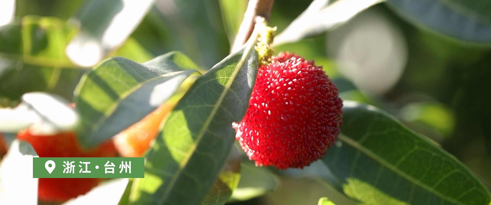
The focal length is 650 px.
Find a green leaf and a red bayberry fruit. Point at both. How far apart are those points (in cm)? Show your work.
Green leaf: pixel (198, 134), depth ~ 15.7 cm
Red bayberry fruit: pixel (289, 114), depth ~ 16.7 cm
Difference across the image ~ 2.3 cm
Depth difference = 16.7 - 15.7 = 1.0 cm
Total distance = sqrt(difference across the image**2 + depth difference**2) = sqrt(2.3**2 + 1.0**2) = 2.5 cm
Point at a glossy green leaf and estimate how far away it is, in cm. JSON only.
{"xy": [126, 93], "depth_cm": 15.2}
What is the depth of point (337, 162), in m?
0.197
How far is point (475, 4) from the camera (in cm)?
20.1
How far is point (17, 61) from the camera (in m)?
0.230
